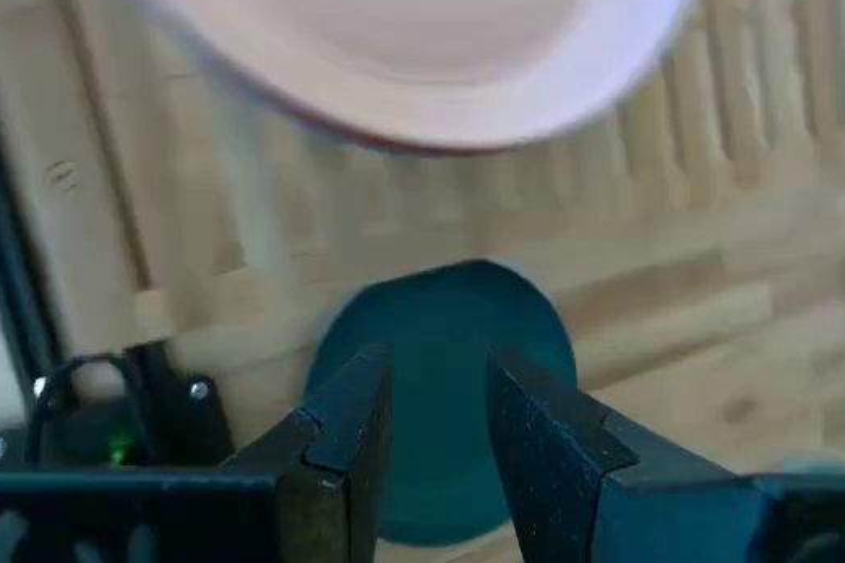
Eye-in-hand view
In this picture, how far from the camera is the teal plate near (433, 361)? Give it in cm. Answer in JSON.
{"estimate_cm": 37.5}
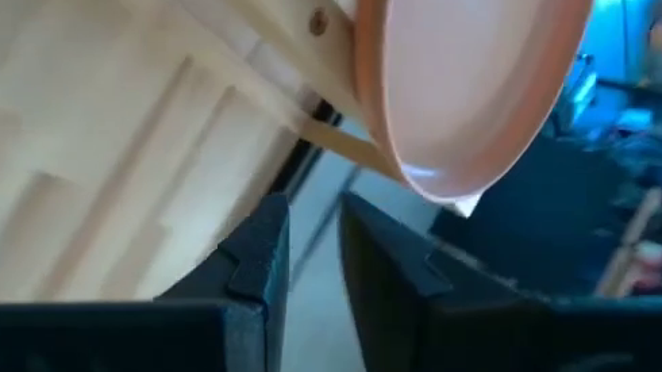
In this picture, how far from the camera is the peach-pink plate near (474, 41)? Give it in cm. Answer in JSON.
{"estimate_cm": 21.6}
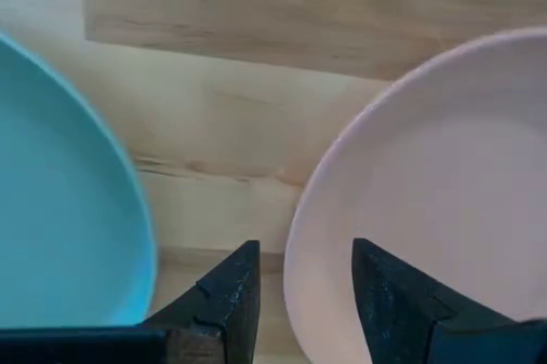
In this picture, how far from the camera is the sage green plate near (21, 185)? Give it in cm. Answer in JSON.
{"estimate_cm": 14.8}
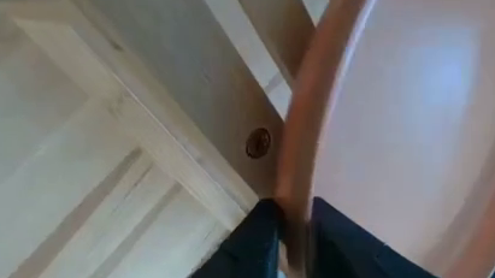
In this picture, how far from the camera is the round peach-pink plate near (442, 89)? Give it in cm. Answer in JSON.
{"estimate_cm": 16.1}
